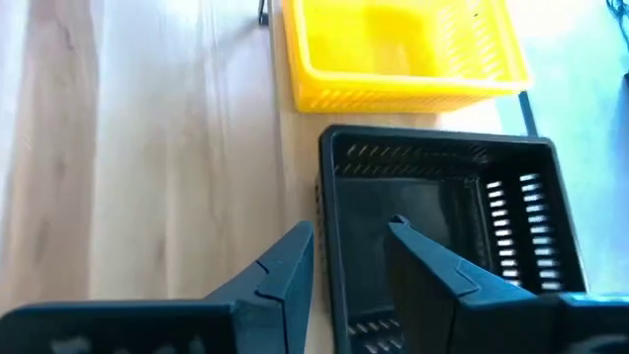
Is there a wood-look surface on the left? Yes, there is a wood-look surface on the left.
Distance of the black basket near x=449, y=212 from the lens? 29.1 cm
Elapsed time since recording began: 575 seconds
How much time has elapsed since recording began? 575 seconds have elapsed since recording began.
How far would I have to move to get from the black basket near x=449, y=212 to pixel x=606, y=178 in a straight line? 196.0 cm
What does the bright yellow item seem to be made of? Molded plastic
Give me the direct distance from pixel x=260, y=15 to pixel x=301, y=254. 26.3 cm
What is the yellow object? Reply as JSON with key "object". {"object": "basket"}
